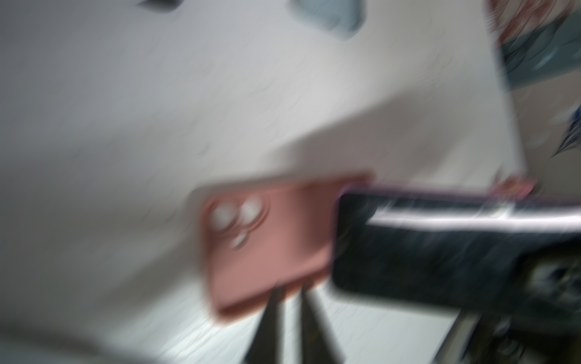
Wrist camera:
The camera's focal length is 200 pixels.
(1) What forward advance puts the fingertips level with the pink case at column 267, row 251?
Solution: around 46 mm
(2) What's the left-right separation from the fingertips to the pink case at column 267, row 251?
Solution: left by 14 mm
